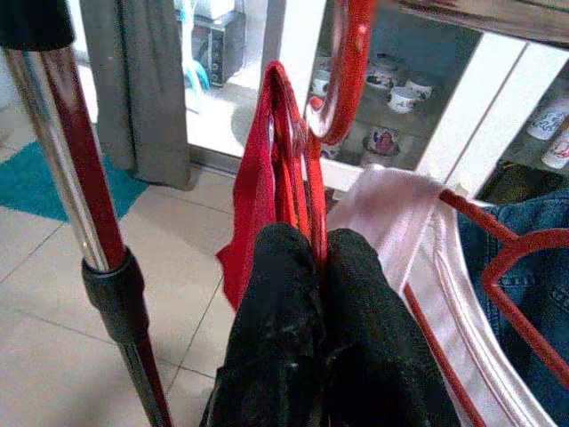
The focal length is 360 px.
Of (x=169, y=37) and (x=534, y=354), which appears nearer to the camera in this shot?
(x=534, y=354)

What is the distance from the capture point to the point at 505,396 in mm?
179

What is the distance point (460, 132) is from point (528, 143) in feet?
0.530

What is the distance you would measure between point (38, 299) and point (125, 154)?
1.457 ft

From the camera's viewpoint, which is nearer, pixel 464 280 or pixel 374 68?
pixel 464 280

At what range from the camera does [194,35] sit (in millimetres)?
976

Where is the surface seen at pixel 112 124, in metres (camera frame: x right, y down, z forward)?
(-0.476, -0.236, 0.987)

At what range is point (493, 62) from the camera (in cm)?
55.9

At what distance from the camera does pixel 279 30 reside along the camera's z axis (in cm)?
57.6

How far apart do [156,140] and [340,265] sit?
1.013m

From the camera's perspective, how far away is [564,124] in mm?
677

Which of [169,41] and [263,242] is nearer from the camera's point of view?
[263,242]

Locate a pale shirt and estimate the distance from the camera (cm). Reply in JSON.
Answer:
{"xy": [400, 221], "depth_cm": 21.2}

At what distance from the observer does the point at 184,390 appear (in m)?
0.807

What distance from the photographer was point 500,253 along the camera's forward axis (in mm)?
213

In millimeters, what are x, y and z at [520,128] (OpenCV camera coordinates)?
(412, -143, 622)

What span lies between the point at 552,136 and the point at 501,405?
0.688 metres

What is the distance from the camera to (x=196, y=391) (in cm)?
80.8
